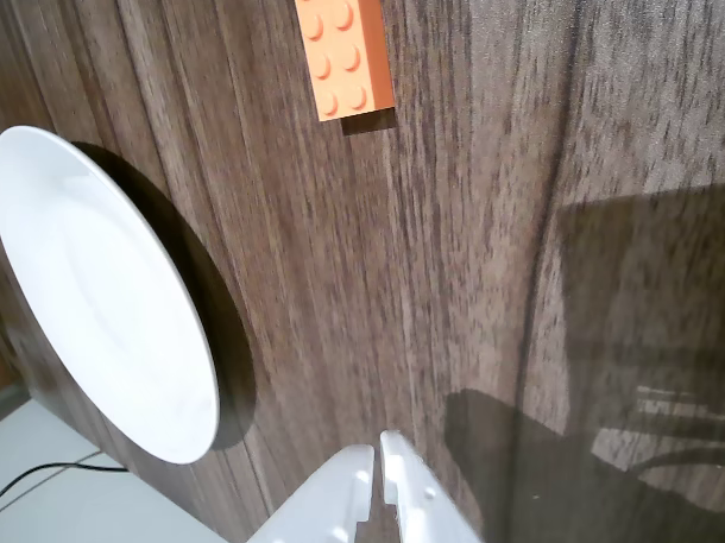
<question>dist the lego block at (345,46) to pixel (164,385) in cm?</question>
<answer>Straight line: 21.0 centimeters.</answer>
<question>Compute the depth of the lego block at (345,46) in camera coordinates. Use cm.</question>
<answer>I'd say 10.1 centimeters.</answer>
<question>Depth check: which is nearer the camera, pixel (294,270) or the plate at (99,290)?</question>
<answer>Looks like pixel (294,270).</answer>
<question>I'd like to know the distance between pixel (294,270) and the plate at (99,290). Use cm.</question>
<answer>16.4 centimeters</answer>
<question>checking depth order, pixel (410,332) or pixel (162,227) nearer the camera?</question>
<answer>Pixel (410,332), by the look of it.</answer>
<question>Estimate the camera's range to pixel (300,168). Use cm.</question>
<answer>I'd say 13.5 centimeters.</answer>
<question>Find the depth of pixel (164,385). Use cm.</question>
<answer>Roughly 23.2 centimeters from the viewpoint.</answer>
